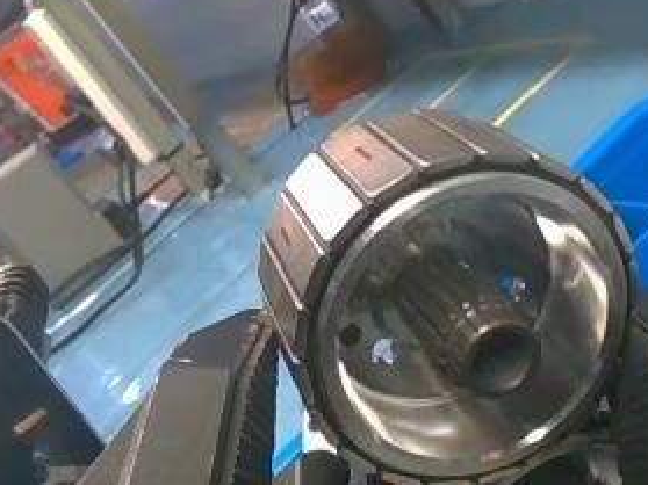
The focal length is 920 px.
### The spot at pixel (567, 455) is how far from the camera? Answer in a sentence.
The spot at pixel (567, 455) appears at a camera distance of 4.4 inches.

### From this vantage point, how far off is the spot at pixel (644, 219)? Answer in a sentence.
The range from the camera to the spot at pixel (644, 219) is 17.9 inches.

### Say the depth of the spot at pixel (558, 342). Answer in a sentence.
From where the picture was taken, the spot at pixel (558, 342) is about 3.6 inches away.

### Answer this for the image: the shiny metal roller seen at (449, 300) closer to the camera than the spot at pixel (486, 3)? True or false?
True

